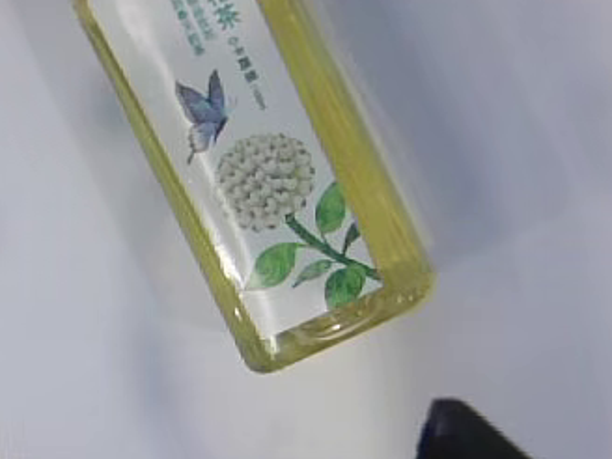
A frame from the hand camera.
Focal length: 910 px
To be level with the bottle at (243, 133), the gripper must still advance 13.4 centimeters.
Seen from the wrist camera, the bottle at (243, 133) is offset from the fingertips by 1.4 centimeters to the right.
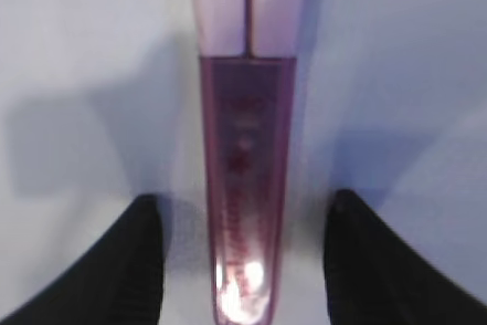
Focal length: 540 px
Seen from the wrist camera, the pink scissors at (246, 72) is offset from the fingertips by 0.1 centimeters to the right.
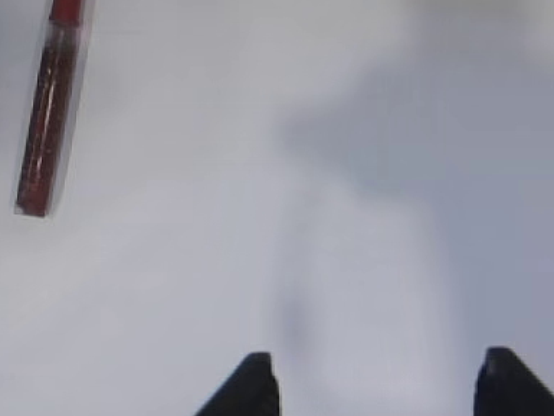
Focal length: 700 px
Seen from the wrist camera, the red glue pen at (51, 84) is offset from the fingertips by 15.5 centimeters to the left.
